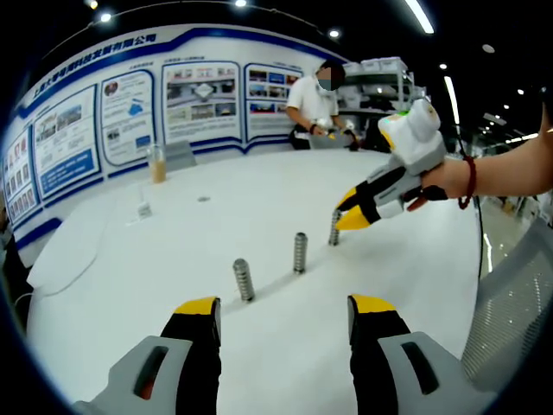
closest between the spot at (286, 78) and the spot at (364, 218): the spot at (364, 218)
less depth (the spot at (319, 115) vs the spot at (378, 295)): the spot at (378, 295)
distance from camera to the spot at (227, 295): 8 inches
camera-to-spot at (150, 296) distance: 7 inches
